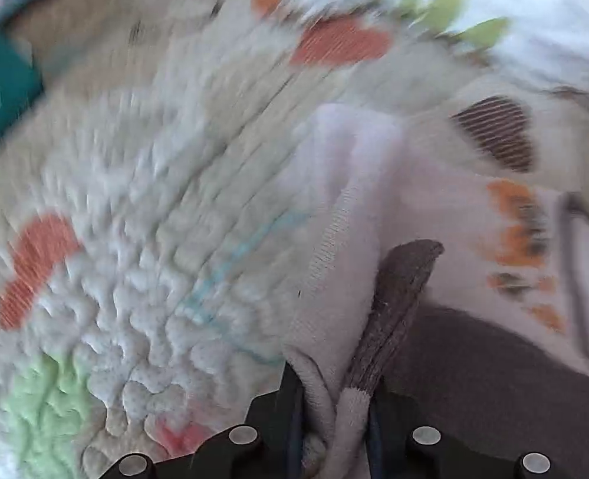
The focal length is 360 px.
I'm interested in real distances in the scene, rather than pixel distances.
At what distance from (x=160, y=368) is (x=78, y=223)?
0.406 ft

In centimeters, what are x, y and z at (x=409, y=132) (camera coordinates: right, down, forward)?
(8.2, -7.9, 24.8)

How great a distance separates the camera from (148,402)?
168mm

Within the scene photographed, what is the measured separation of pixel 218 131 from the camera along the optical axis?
0.838 ft

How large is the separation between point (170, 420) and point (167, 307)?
0.211 ft

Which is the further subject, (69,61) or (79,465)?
(69,61)

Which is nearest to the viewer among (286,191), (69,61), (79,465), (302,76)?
(79,465)

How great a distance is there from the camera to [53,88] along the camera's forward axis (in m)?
0.309

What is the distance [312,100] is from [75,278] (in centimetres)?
21.3

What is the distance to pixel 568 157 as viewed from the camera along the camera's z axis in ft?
0.733

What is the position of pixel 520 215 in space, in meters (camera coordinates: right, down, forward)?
(0.145, -0.019, 0.202)

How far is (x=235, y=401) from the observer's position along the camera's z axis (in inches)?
6.64

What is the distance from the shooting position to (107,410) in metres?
0.165

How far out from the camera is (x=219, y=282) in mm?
205

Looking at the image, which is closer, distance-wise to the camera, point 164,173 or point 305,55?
point 164,173

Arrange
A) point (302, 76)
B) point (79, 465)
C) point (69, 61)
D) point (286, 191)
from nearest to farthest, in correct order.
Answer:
point (79, 465) < point (286, 191) < point (302, 76) < point (69, 61)

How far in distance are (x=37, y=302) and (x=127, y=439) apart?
0.374 feet

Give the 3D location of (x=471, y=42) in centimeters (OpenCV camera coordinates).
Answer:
(16.3, -19.5, 28.2)

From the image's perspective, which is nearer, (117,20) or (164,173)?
(164,173)

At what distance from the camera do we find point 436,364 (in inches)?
5.59

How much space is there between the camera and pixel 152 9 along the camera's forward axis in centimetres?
36.6

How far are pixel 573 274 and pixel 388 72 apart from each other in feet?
0.697

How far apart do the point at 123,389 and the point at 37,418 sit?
0.240 ft
